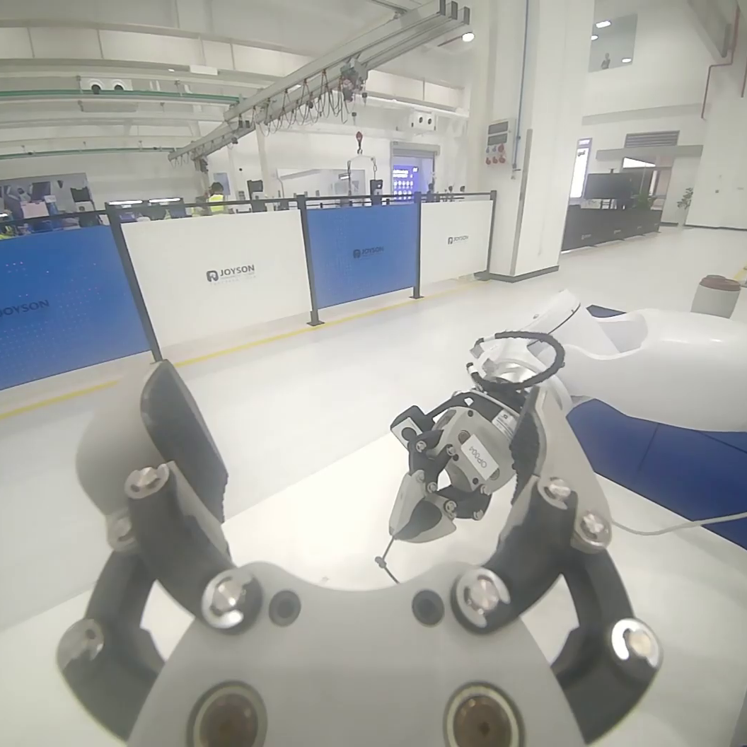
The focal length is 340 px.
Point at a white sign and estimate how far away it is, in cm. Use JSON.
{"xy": [211, 276], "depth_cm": 278.6}
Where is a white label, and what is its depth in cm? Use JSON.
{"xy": [472, 450], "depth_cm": 28.1}
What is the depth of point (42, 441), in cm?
192.8
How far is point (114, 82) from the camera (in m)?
3.935
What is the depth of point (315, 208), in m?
3.071
